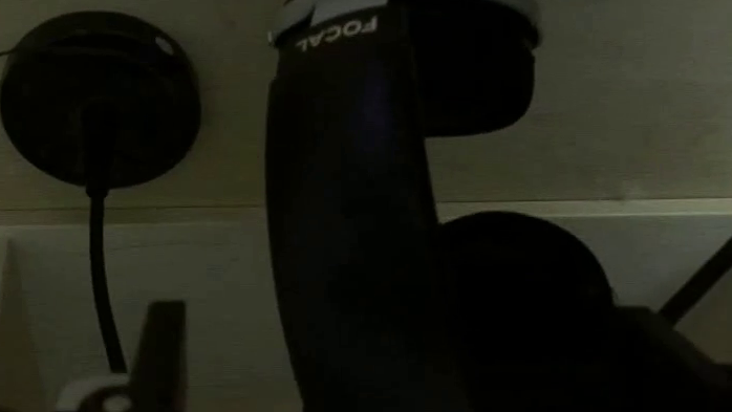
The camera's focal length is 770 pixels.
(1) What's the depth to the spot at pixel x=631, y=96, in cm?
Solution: Maybe 54.0 cm.
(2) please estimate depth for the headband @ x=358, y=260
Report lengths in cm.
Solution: Depth: 20.8 cm.
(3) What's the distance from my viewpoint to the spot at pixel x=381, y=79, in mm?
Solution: About 201 mm from the camera.
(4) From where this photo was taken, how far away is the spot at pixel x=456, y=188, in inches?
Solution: Its depth is about 22.4 in.
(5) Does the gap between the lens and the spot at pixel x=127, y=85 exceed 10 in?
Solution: Yes.
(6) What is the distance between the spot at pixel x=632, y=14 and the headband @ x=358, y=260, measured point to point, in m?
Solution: About 0.351 m.
